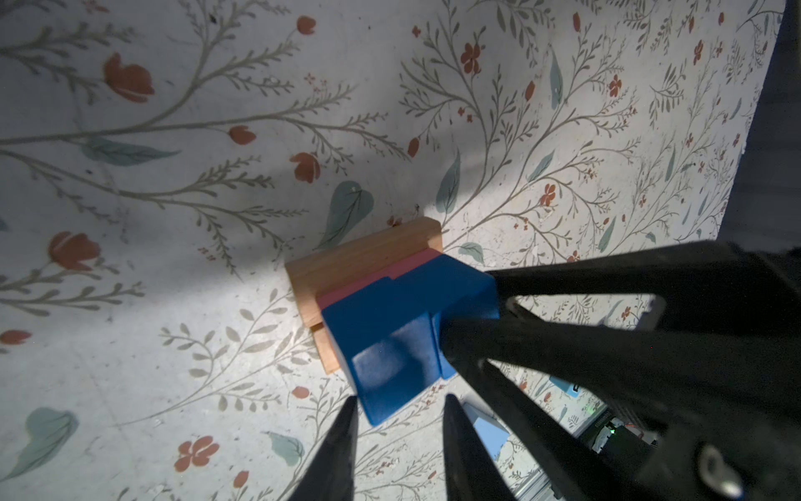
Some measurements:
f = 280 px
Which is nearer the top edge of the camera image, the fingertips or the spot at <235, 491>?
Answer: the fingertips
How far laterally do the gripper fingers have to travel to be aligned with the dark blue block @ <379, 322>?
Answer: 0.6 cm left
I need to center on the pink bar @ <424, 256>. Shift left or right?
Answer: right
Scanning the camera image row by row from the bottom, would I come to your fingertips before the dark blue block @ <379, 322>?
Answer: yes
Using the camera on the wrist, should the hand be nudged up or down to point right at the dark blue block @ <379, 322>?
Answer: up
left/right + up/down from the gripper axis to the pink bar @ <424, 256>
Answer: 1.2 cm right / 2.6 cm up
